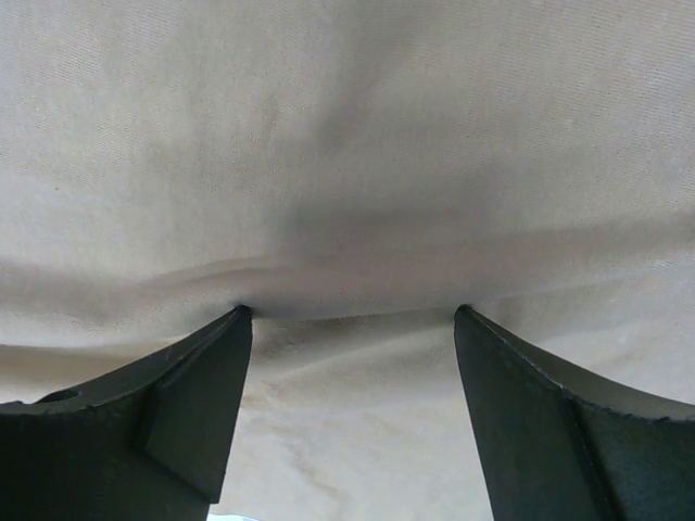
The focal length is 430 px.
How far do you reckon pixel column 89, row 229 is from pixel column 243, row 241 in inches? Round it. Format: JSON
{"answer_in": 2}
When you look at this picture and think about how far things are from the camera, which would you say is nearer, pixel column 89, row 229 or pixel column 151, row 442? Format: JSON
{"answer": "pixel column 151, row 442"}
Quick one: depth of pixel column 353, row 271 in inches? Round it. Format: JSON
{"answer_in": 6}
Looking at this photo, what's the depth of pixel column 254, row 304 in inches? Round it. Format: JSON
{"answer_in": 6}
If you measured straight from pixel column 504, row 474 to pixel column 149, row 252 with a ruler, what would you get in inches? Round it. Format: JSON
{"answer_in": 5}
